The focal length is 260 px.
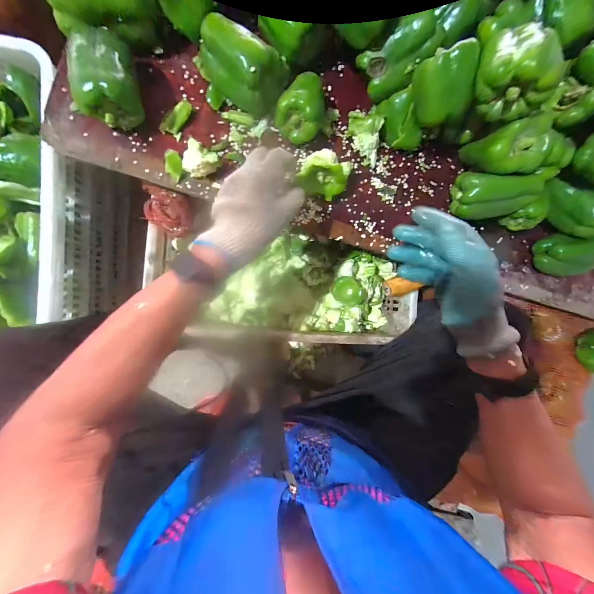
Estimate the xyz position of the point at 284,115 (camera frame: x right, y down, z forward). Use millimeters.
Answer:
(-17, -252, 357)

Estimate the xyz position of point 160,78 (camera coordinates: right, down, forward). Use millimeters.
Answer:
(-196, -314, 369)

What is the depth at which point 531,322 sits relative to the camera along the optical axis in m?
0.58

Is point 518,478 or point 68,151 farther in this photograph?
point 68,151

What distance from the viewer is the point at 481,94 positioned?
0.32m

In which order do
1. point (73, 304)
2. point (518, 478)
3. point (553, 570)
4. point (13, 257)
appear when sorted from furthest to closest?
point (73, 304) → point (13, 257) → point (518, 478) → point (553, 570)

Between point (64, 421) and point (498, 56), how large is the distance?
55.6cm

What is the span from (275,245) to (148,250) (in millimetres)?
238

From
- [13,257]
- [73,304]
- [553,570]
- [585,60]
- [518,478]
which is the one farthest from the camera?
[73,304]

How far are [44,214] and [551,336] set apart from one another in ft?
3.32

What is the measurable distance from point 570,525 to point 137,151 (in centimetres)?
65.4

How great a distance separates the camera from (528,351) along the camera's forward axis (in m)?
0.60

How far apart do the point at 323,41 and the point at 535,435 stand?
594 millimetres

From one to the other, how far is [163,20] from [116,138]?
6.70 inches

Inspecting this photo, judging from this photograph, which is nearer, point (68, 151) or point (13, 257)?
point (68, 151)

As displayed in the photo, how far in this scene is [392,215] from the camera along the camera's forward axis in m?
0.43

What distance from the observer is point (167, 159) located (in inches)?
14.47

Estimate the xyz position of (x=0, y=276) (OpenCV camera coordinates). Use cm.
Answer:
(-49.8, -3.4, 43.2)

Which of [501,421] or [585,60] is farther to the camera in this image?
[585,60]

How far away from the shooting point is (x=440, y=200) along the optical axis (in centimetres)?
45.0

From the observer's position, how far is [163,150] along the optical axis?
1.221 feet

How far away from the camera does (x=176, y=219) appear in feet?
1.40

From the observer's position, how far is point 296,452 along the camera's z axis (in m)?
0.31
